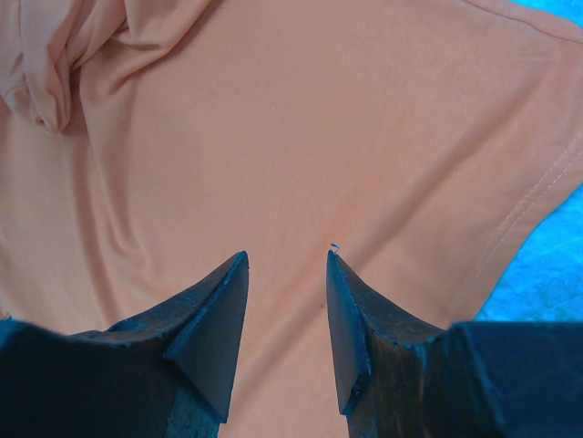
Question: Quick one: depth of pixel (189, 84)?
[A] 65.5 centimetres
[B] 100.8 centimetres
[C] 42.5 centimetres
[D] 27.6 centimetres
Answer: [D]

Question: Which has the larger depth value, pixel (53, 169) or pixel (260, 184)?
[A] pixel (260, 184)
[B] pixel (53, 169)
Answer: [B]

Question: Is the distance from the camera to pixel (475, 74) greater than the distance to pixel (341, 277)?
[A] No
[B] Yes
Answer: [B]

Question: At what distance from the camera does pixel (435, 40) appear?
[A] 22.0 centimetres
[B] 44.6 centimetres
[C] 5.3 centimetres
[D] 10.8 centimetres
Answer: [A]

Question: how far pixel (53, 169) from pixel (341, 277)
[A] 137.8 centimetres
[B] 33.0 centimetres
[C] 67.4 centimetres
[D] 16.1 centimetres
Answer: [B]

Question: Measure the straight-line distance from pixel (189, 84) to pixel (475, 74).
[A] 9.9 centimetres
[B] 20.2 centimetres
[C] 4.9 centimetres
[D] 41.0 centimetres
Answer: [B]

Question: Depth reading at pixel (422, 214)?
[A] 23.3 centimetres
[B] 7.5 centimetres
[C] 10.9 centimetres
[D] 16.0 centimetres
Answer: [A]

